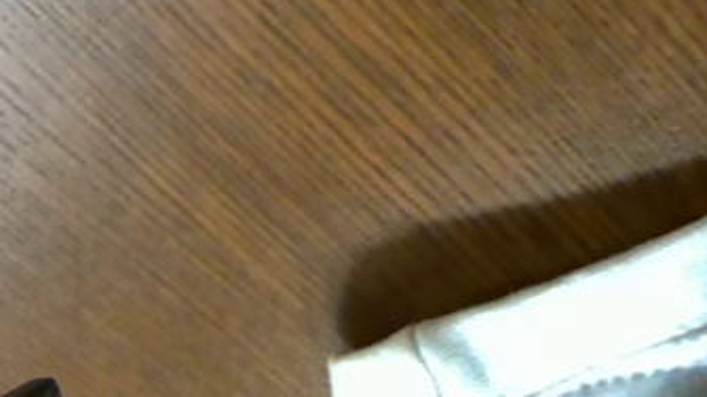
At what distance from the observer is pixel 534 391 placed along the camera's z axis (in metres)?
0.105

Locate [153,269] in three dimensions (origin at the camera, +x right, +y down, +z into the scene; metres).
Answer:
(-0.035, 0.012, 0.124)

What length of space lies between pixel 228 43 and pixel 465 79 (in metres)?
0.034

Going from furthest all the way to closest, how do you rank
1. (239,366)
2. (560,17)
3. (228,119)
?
(239,366)
(228,119)
(560,17)

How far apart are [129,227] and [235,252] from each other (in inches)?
0.76

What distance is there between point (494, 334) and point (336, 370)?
1.20 inches

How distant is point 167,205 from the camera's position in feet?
0.381

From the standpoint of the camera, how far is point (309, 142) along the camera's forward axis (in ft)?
0.337

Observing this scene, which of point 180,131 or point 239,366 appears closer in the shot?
point 180,131

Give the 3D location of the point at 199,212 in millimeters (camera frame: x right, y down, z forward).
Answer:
(-25, 2, 115)

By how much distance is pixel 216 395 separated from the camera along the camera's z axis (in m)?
0.135

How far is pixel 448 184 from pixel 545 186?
1.4cm

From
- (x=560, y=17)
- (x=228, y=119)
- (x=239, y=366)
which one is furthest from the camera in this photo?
(x=239, y=366)

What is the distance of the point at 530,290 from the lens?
0.336ft

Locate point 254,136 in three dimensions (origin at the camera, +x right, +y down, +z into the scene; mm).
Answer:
(-15, -9, 105)

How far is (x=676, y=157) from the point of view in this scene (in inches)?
3.45

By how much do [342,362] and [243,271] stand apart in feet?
0.075

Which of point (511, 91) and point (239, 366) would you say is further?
point (239, 366)

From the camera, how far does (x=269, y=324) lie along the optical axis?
12.2 centimetres

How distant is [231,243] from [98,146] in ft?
0.087

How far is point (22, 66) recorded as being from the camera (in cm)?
11.1

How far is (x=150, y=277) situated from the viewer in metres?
0.125
